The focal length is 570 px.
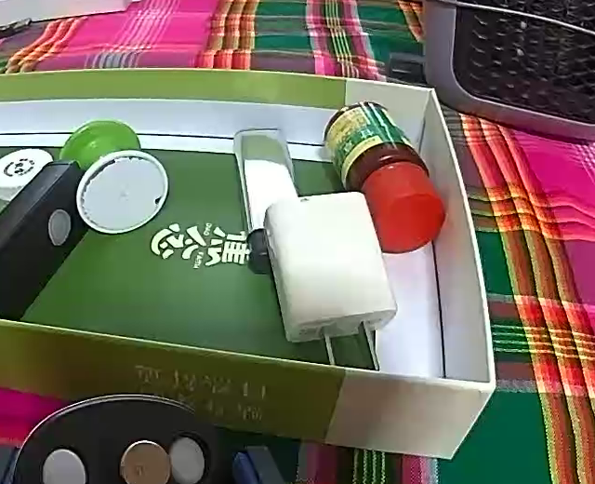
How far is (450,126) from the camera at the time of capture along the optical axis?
0.923ft

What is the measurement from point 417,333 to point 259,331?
0.05 m

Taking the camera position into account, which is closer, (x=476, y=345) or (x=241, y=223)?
(x=476, y=345)

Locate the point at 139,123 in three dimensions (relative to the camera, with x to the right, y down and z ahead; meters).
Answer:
(-0.068, -0.054, 0.247)

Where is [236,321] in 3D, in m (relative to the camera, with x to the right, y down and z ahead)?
(-0.019, 0.025, 0.178)

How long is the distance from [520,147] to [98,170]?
20.4 cm

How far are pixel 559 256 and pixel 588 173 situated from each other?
8.0cm

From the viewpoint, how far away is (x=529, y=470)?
147 millimetres

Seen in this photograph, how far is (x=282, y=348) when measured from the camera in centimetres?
17.2

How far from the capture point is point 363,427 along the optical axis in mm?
141

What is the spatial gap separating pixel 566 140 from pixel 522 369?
17.2 centimetres

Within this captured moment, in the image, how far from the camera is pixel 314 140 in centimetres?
24.8

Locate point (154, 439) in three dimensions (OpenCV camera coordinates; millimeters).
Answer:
(-27, 39, 106)

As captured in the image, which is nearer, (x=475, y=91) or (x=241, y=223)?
(x=241, y=223)

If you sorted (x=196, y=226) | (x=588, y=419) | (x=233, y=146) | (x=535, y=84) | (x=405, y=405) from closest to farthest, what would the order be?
(x=405, y=405), (x=588, y=419), (x=196, y=226), (x=233, y=146), (x=535, y=84)

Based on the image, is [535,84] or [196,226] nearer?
[196,226]

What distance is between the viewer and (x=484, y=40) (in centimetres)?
25.7

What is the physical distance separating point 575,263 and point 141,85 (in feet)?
0.64

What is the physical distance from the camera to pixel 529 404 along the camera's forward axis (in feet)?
0.54

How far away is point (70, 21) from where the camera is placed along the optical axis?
0.39 meters

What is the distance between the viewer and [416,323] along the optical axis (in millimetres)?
183

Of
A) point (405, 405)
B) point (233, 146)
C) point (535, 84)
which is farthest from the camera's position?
point (535, 84)

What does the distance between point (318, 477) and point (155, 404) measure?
0.184 feet
